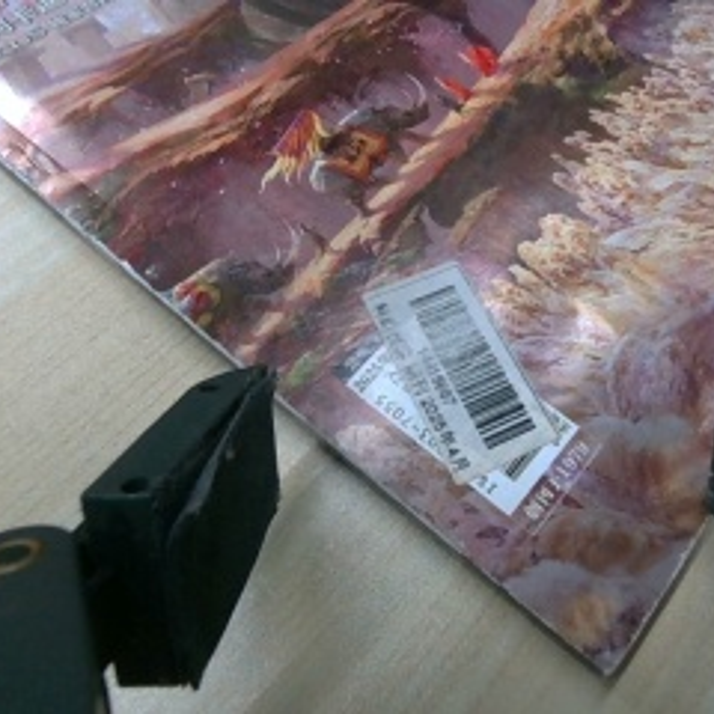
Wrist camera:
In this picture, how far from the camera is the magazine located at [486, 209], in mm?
129 millimeters.

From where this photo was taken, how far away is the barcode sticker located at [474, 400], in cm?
11.0 centimeters.

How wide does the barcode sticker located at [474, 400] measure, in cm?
1.8 centimeters.

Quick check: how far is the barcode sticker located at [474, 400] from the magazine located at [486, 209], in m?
0.042 meters.

